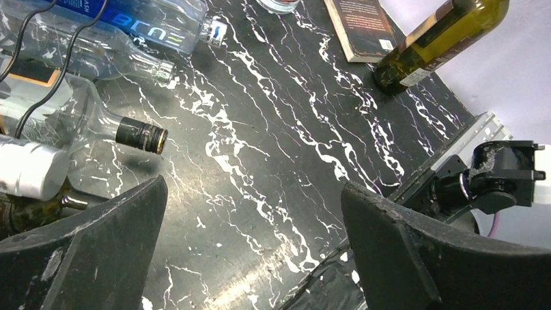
Operator: When the wine bottle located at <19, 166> is moved to the dark bottle cap located at <139, 135>, does it go right or left in the photo?
Robot: Right
Operator: does moving the wine bottle to the dark bottle cap located at <139, 135> mean bringing it closer to the camera or farther from the camera?
Robot: Farther
